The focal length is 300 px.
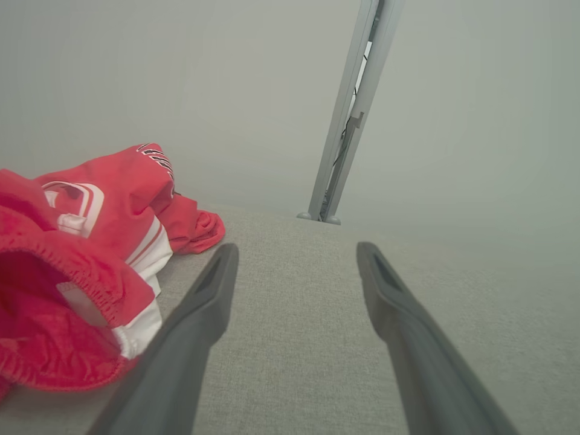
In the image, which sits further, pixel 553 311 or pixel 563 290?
pixel 563 290

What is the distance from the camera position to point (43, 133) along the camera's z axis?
654 millimetres

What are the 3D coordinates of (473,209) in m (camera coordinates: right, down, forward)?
(0.454, -0.018, 0.721)

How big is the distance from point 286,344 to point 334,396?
50 millimetres

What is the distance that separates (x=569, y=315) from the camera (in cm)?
35.6

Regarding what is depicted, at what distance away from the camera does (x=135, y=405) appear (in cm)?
5.6

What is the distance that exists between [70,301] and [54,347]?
1.20 inches

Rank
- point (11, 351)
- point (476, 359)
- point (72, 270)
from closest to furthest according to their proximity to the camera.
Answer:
point (11, 351) → point (72, 270) → point (476, 359)

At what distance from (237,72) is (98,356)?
550 millimetres

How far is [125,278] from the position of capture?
20.4 cm

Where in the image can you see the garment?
[36,266]

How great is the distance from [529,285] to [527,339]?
0.499 feet

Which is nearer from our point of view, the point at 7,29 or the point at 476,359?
the point at 476,359

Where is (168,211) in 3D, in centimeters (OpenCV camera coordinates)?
(-11.2, -0.6, 28.2)

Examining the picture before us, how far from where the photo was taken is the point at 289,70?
1.905 feet

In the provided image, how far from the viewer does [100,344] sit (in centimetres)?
18.1

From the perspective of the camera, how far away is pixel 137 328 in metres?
0.197

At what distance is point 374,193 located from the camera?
0.720 m
